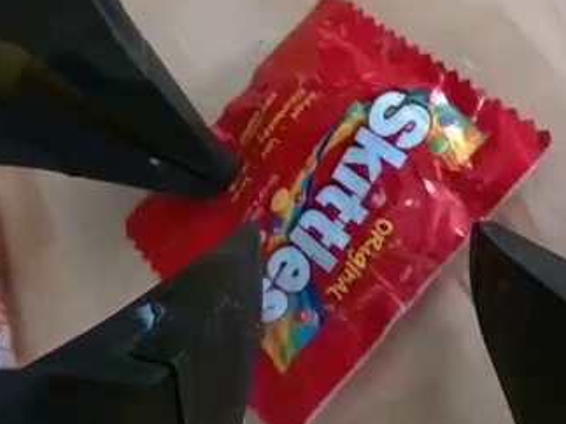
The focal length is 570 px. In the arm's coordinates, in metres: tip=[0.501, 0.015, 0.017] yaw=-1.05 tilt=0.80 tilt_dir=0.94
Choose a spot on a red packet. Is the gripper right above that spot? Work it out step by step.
Red packet: at (339, 211)
Where the gripper would land: (405, 267)
Error right in the picture ≈ -0.015 m
Error up in the picture ≈ 0.014 m
Picture right, in the arm's axes = (cos(yaw), sin(yaw)) = (cos(-1.05), sin(-1.05)) = (0.498, -0.867)
Picture up, in the arm's axes = (-sin(yaw), cos(yaw)) = (0.867, 0.498)
Move = error right × picture right + error up × picture up = -0.015 × (0.498, -0.867) + 0.014 × (0.867, 0.498) = (0.005, 0.020) m
Goal = tip + move = (0.501, 0.015) + (0.005, 0.020) = (0.506, 0.035) m
Distance to move = √(0.005² + 0.020²) = 0.021 m
Lined up (within 0.02 m)? 0.021 ≥ 0.02, so no
